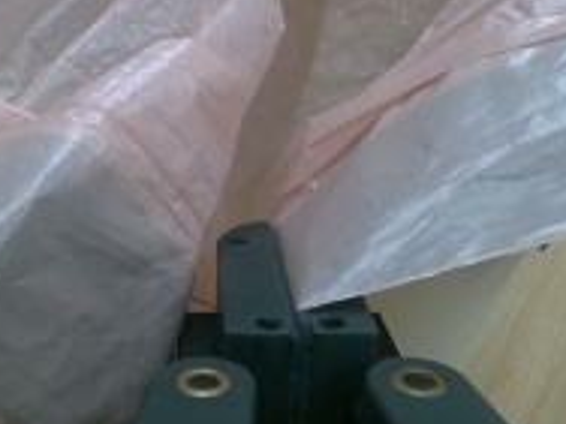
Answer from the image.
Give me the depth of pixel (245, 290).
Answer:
9 cm.
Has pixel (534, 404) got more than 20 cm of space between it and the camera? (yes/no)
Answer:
Yes.
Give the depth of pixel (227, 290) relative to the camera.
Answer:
9 cm.
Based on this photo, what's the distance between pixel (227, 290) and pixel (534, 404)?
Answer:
36 cm.
